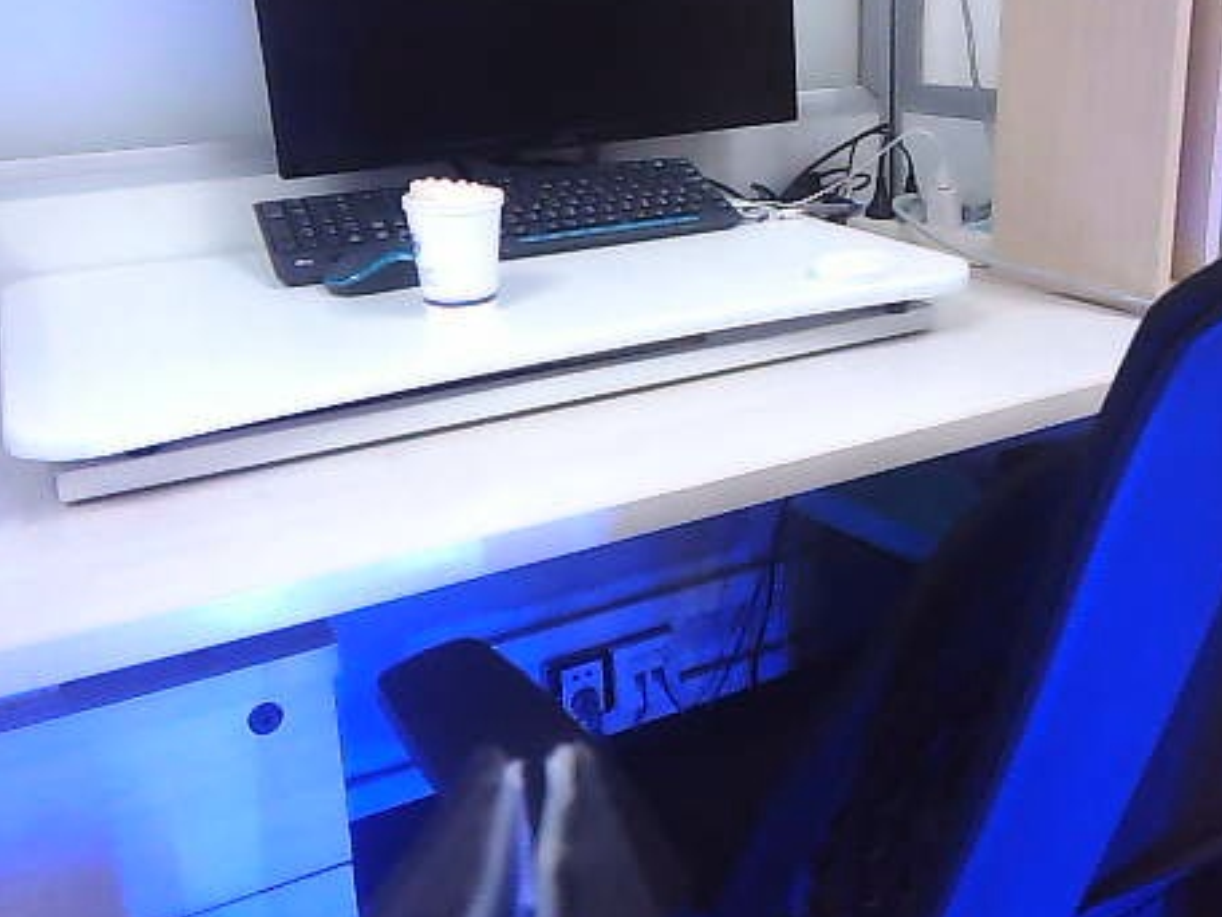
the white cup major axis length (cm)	9.9
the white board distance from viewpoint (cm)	88.0
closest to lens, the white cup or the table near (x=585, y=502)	table
